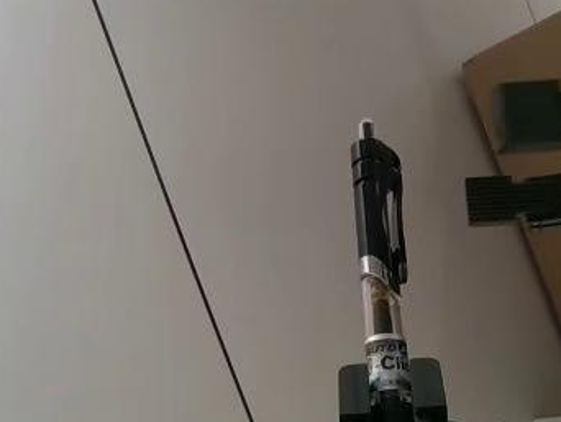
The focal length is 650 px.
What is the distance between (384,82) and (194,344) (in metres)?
0.45

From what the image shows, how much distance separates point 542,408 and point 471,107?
1.477ft

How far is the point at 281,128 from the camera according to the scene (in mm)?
703

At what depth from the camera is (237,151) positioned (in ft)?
2.16

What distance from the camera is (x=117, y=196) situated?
56.5cm

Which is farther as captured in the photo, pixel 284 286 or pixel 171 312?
pixel 284 286

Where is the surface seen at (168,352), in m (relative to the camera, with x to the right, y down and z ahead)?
(-0.090, 0.115, 0.555)

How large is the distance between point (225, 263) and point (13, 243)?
0.18 metres

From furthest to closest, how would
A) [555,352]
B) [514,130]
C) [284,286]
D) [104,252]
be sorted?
1. [555,352]
2. [284,286]
3. [104,252]
4. [514,130]

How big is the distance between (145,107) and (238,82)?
0.386 feet

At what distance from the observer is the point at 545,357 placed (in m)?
0.91

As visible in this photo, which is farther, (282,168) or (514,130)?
(282,168)

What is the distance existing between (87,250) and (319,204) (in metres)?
0.26

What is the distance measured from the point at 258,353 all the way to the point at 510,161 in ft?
1.76

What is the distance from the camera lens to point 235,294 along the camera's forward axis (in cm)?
61.3

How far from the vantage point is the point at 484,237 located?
89.9 centimetres

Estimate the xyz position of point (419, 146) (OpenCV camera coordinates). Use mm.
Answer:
(188, -87, 858)

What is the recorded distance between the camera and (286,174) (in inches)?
27.24

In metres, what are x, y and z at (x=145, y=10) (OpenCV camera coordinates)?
(-0.128, -0.192, 0.626)

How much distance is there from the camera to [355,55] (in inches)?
32.22

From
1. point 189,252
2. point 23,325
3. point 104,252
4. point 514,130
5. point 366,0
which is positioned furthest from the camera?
point 366,0

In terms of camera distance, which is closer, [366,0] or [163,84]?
[163,84]

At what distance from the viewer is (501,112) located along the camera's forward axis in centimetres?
17.2
